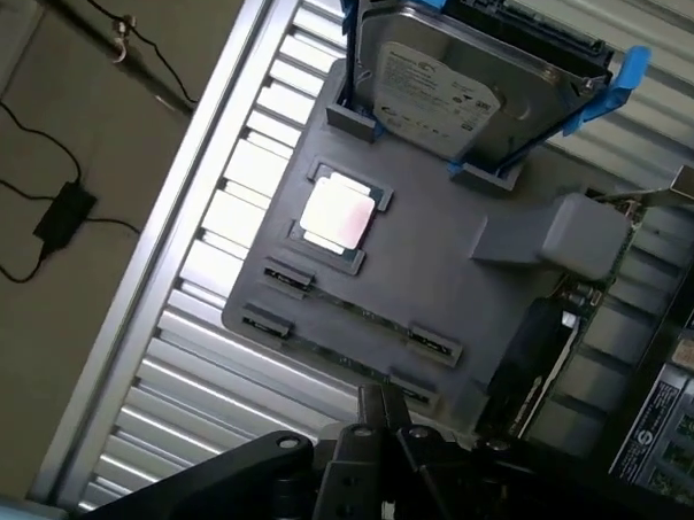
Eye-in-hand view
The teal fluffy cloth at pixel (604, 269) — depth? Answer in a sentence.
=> I don't see the teal fluffy cloth anywhere in the frame.
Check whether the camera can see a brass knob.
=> No
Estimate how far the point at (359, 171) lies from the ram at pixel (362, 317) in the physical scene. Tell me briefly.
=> Approximately 10.2 centimeters.
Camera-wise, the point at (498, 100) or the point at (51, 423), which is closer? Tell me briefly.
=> The point at (498, 100), it seems.
